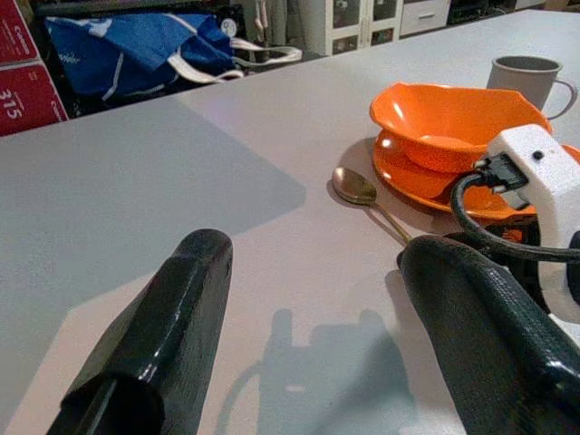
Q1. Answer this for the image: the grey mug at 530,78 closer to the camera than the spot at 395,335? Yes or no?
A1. no

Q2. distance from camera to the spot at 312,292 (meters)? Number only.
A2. 0.289

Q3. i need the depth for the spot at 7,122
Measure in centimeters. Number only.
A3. 57.4

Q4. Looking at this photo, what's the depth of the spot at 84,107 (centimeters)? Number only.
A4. 71.5

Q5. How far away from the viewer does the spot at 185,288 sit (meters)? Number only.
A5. 0.070

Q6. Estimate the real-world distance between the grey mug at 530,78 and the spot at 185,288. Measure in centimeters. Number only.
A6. 54.3

